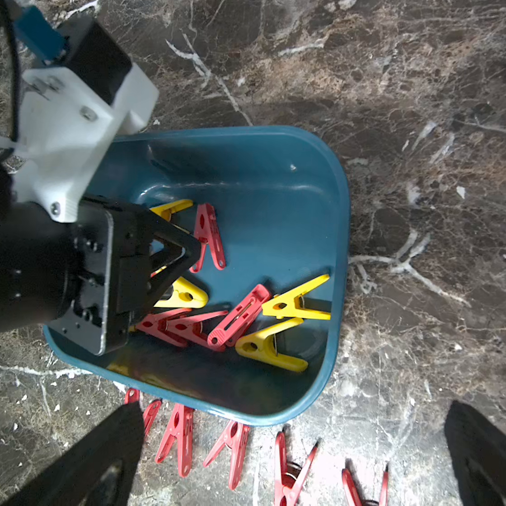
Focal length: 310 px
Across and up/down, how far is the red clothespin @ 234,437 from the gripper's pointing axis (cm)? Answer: left: 4.4 cm; down: 13.8 cm
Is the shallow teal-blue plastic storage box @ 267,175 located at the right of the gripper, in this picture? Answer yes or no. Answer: no
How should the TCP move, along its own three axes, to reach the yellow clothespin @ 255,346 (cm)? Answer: left: 2.9 cm; down: 8.7 cm; forward: 11.7 cm
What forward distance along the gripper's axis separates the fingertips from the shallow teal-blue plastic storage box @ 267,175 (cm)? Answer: around 18.3 cm
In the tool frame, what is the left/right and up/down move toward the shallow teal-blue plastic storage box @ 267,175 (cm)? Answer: left: 2.2 cm; up: 2.2 cm
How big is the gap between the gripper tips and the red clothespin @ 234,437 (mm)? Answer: around 167 mm
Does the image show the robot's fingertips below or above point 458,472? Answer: above
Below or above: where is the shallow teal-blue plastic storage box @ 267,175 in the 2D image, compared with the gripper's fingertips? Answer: above
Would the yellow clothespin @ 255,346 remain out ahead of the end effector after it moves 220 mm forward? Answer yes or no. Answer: no
